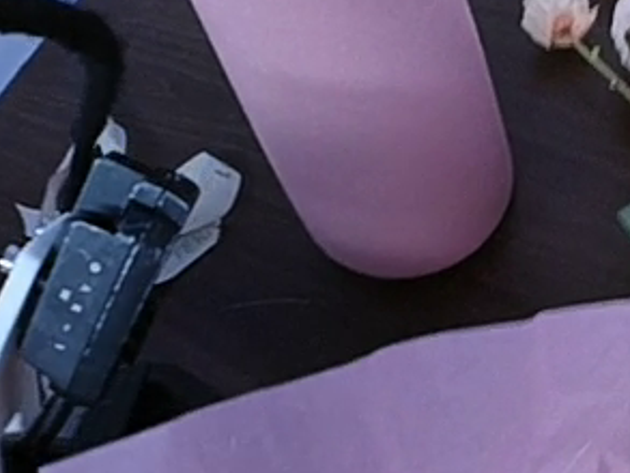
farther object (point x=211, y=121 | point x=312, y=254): point x=211, y=121
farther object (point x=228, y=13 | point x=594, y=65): point x=594, y=65
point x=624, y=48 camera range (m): 0.38
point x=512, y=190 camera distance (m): 0.41
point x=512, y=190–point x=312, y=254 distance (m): 0.12
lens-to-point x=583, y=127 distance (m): 0.41
